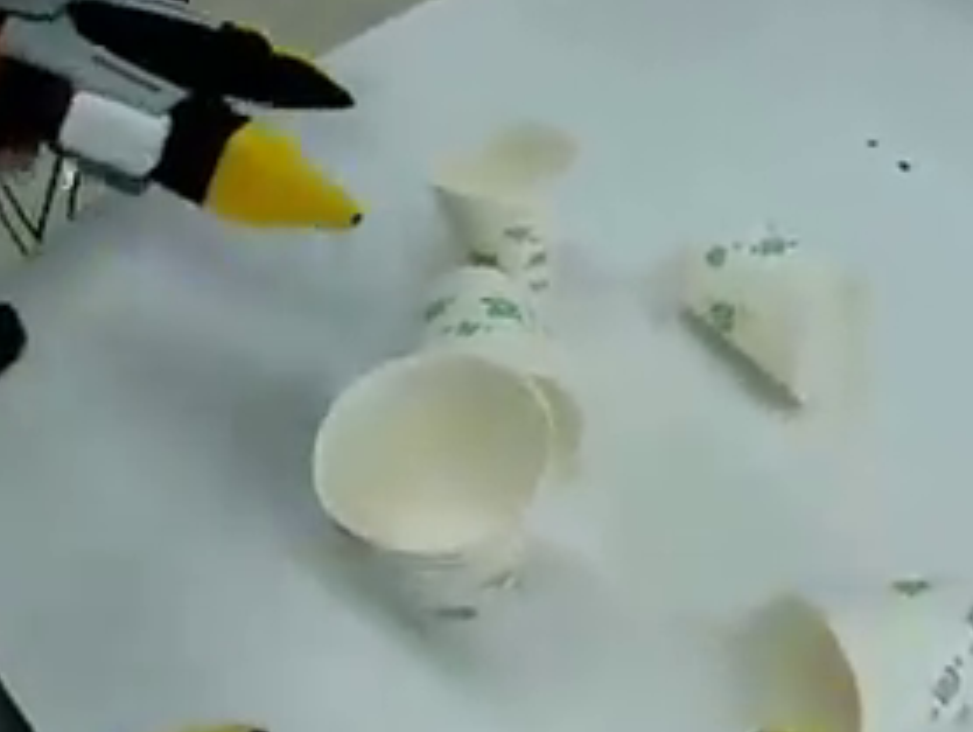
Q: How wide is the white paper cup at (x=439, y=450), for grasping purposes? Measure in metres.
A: Roughly 0.070 m
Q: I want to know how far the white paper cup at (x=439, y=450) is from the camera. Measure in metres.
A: Roughly 0.226 m
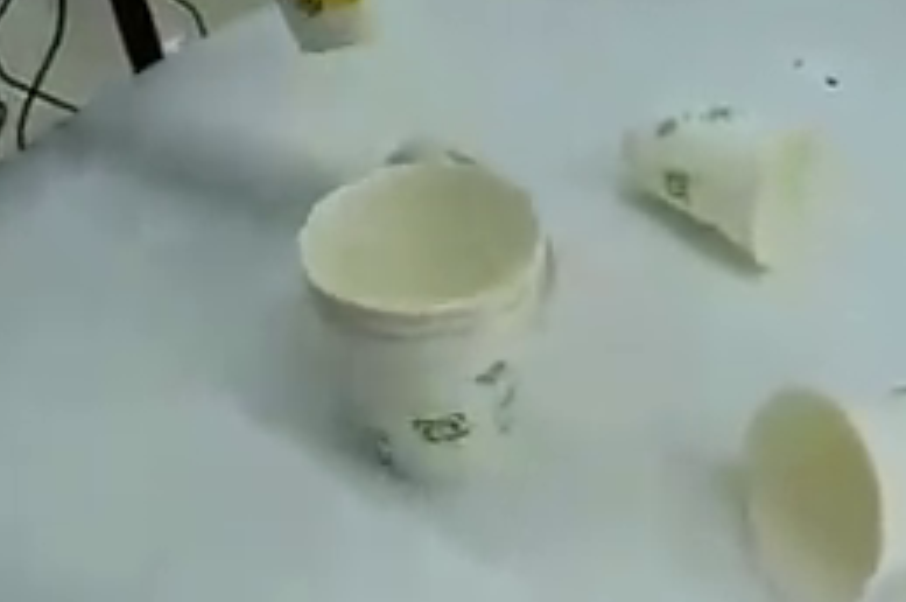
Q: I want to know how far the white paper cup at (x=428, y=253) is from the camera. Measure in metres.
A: Roughly 0.221 m
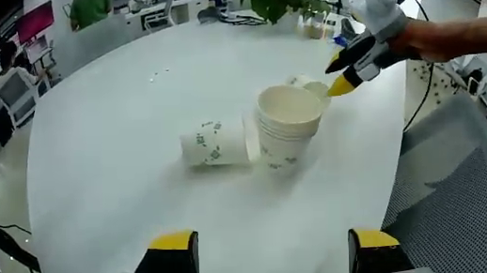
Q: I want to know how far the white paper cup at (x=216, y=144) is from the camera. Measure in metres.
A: Roughly 0.240 m
